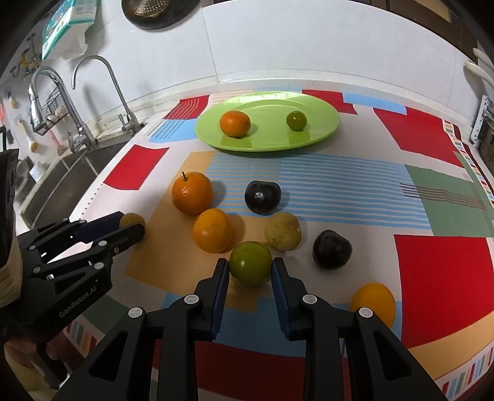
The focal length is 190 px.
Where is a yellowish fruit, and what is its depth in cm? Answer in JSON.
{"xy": [282, 230], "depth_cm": 12.8}
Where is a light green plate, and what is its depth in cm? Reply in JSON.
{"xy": [321, 130], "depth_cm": 21.8}
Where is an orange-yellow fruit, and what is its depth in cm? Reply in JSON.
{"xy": [373, 303], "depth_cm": 8.4}
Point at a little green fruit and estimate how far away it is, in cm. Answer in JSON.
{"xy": [296, 120], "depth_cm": 22.5}
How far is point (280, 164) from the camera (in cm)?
20.4
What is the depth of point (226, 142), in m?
0.220
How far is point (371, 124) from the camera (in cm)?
24.8
